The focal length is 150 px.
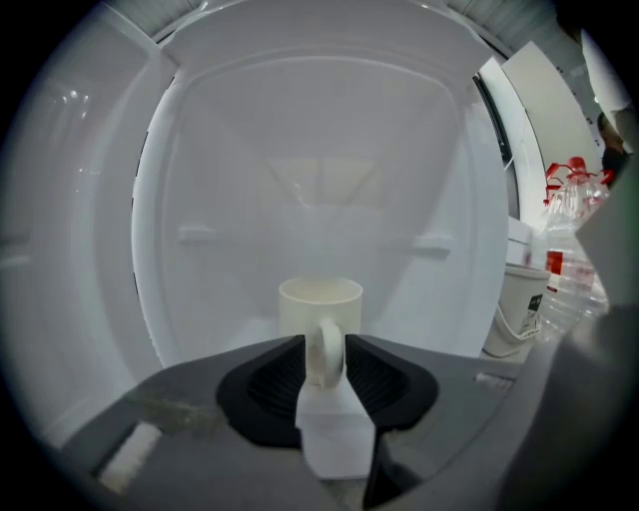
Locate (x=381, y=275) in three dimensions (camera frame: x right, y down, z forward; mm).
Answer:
(122, 38, 290)

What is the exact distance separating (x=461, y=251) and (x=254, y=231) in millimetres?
474

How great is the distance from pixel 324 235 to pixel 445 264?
11.36 inches

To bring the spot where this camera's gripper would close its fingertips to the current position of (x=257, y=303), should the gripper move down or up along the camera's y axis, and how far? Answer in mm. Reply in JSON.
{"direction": "down", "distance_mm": 40}

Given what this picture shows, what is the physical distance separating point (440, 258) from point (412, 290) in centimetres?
10.2

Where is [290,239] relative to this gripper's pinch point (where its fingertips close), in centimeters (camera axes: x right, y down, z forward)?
(-6.7, -8.7, 16.5)

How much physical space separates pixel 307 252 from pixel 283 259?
0.157 feet

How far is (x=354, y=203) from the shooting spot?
27.1 cm

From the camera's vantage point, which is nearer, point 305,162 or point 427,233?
point 305,162

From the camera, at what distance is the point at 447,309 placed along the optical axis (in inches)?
11.23

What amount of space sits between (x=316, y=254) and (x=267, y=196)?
14.4 cm

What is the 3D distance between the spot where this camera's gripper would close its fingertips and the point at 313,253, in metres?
0.181

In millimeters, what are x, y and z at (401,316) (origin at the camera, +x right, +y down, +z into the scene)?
(173, 129, 290)

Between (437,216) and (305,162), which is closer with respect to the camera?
(305,162)

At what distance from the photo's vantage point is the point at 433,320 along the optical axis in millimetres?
285

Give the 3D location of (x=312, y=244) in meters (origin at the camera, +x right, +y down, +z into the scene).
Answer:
(-0.018, -0.024, 0.277)

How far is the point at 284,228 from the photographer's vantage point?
27.2 centimetres

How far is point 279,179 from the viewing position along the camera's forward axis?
259 millimetres

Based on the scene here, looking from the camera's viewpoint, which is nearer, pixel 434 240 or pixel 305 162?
pixel 305 162

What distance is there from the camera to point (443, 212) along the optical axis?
0.959ft

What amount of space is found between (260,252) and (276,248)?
3.2 centimetres

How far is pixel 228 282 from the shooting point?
0.885ft

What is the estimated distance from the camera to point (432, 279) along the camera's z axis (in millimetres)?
292

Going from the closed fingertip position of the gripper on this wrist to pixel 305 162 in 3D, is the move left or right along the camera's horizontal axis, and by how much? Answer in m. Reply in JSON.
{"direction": "left", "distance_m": 0.039}

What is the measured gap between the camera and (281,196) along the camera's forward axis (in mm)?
264
